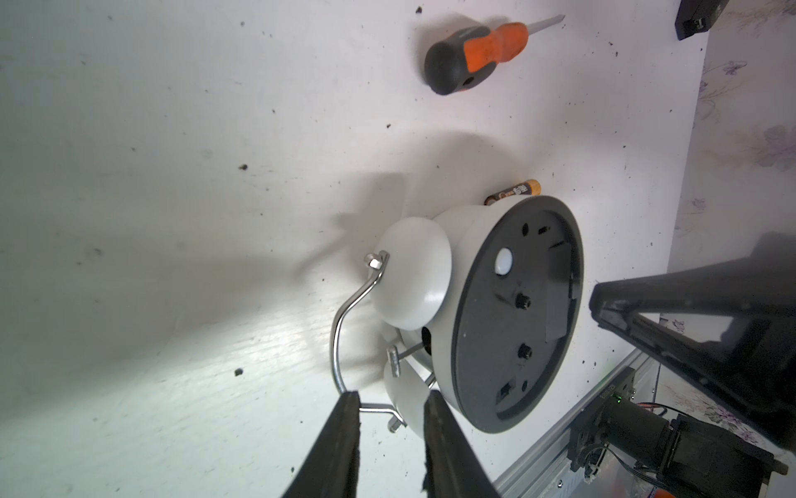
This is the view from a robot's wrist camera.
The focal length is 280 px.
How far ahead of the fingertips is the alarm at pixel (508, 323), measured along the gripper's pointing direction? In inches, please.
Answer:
1.8
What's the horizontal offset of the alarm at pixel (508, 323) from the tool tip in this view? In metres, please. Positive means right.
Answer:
+0.058
